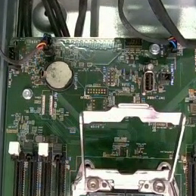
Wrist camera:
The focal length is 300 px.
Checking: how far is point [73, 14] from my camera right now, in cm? Around 25.0 cm.
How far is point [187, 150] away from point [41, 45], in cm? Somewhere around 12.8 cm.
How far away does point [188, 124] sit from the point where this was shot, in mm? The depth is 218 mm.
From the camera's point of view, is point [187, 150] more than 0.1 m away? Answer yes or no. yes
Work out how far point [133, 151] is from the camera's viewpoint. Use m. 0.217 m, roughly.
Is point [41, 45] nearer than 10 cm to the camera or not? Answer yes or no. no
